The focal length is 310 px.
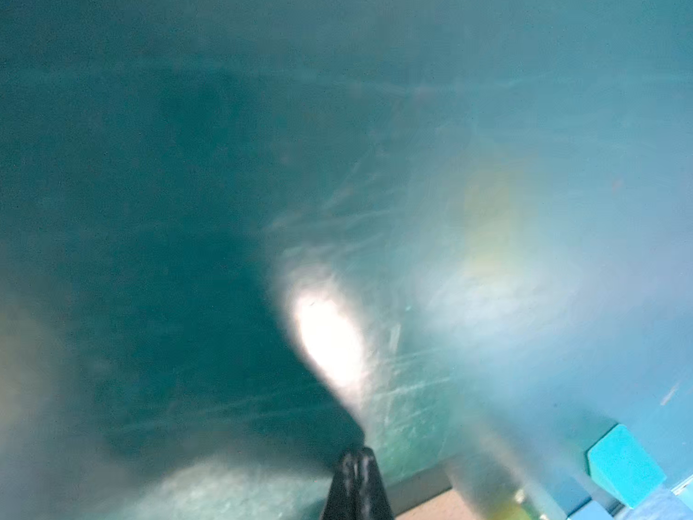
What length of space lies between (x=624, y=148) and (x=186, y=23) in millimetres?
102

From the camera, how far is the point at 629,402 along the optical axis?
179 millimetres

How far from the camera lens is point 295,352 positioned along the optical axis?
68mm

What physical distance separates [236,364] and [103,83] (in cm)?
4.7

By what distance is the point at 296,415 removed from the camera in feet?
0.247

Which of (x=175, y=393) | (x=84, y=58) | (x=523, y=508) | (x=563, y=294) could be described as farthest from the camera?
(x=523, y=508)

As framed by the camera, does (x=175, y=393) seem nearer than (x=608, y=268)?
Yes

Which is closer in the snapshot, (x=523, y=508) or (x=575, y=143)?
(x=575, y=143)

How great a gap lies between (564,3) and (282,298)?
74 mm

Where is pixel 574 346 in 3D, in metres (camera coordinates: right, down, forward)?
(0.091, 0.032, 0.119)

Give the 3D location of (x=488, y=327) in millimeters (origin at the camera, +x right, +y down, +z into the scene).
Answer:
(43, 20, 92)

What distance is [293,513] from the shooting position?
0.091 meters

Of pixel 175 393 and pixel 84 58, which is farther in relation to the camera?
pixel 175 393

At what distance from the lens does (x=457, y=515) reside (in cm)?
12.3

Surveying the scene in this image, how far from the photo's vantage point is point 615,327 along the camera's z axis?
0.410 ft

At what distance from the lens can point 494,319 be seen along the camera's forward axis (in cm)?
9.1

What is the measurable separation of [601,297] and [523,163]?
0.243ft

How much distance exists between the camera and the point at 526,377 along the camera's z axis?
0.114 m

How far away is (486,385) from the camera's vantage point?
105mm

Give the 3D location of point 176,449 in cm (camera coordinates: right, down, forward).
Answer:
(-3.7, 3.8, 6.5)

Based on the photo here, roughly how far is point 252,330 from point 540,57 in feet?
0.247

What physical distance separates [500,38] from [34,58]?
2.67 inches

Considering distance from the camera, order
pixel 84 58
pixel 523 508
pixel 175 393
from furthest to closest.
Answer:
1. pixel 523 508
2. pixel 175 393
3. pixel 84 58
